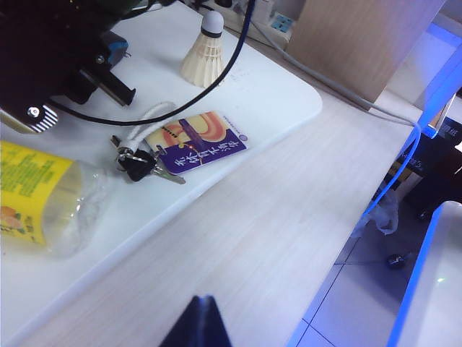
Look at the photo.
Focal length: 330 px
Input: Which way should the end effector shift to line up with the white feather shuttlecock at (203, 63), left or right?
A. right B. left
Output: B.
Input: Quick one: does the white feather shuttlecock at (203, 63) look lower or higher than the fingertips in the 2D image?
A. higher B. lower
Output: A.
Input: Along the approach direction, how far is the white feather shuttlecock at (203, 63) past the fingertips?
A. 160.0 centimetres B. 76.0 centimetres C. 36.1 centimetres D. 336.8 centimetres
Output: C.
